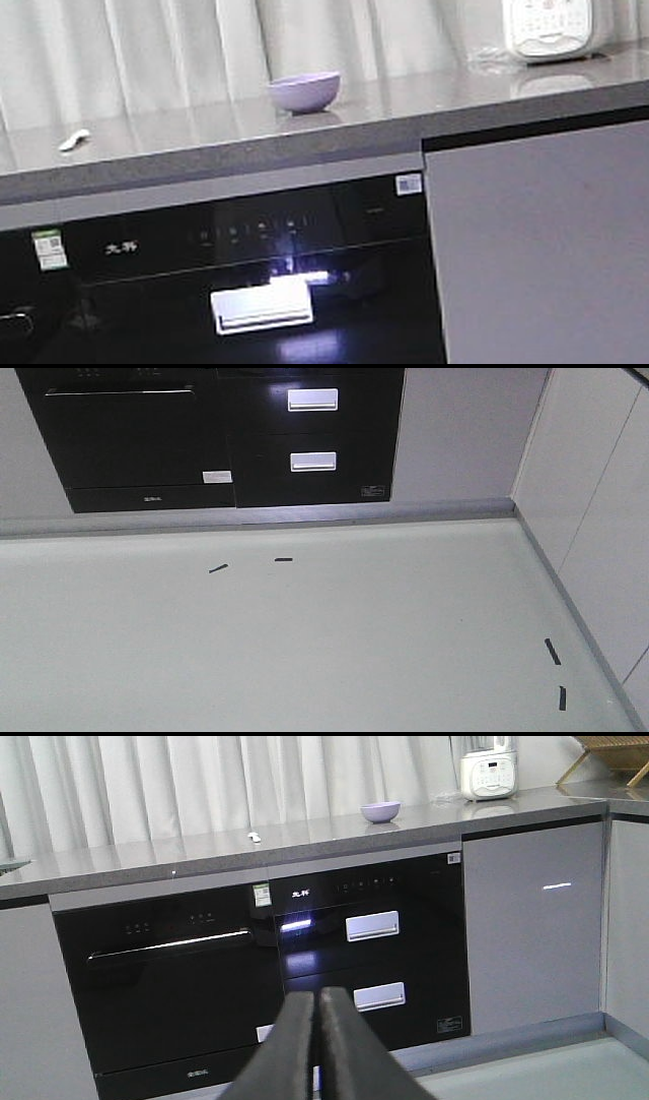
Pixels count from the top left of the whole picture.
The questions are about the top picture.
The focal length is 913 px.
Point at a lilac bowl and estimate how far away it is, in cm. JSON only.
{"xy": [301, 91], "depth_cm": 156.5}
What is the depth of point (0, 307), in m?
1.511
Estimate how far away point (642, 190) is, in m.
1.464
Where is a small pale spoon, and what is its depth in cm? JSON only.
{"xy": [74, 142], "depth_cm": 163.7}
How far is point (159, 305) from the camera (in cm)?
151.9
